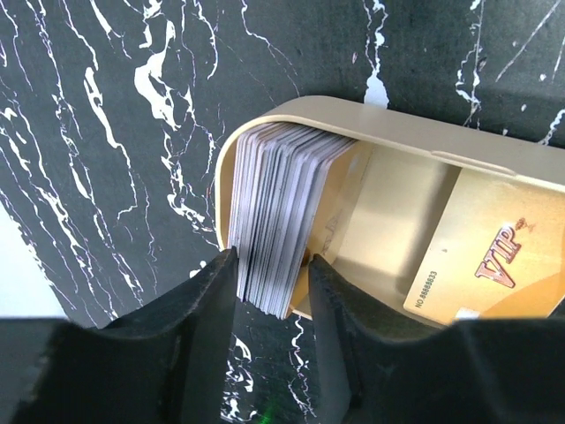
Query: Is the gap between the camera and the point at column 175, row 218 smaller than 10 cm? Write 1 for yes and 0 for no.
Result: 0
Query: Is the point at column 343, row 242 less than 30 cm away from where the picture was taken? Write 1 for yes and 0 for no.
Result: 1
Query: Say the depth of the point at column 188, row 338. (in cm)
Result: 7.0 cm
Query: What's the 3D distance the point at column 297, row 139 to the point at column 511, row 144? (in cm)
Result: 7.9 cm
